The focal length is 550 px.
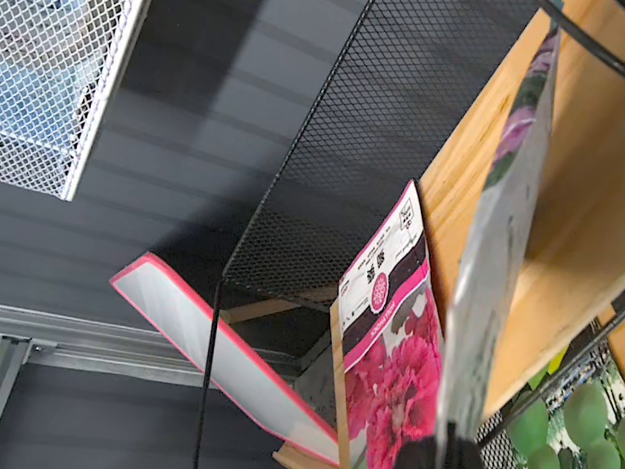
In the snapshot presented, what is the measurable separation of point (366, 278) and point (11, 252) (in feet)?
1.738

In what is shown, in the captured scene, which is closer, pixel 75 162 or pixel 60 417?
pixel 75 162

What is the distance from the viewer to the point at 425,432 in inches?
10.79

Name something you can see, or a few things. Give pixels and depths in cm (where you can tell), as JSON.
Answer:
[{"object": "purple-flower seed bag", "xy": [510, 219]}, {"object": "green gourd seed bag", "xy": [603, 456], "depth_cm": 34.4}, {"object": "shelf", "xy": [618, 152], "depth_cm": 20.1}]

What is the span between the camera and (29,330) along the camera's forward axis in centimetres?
84.1

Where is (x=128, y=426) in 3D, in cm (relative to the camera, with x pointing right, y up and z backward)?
(-22.9, -23.2, -85.9)

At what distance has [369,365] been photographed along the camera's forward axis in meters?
0.353

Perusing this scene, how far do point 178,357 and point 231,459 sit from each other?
0.157 metres

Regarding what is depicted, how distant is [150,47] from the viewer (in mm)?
525

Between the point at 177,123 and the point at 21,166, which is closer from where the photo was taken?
the point at 21,166

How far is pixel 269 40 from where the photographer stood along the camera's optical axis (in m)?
0.512

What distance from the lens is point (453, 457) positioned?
0.285 feet

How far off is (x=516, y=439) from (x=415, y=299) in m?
0.182

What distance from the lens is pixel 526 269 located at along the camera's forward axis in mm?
238

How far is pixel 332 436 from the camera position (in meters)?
0.532

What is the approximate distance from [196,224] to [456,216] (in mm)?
457

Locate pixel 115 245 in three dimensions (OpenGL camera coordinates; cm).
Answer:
(-22.2, -0.6, -74.5)

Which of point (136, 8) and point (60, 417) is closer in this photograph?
point (136, 8)
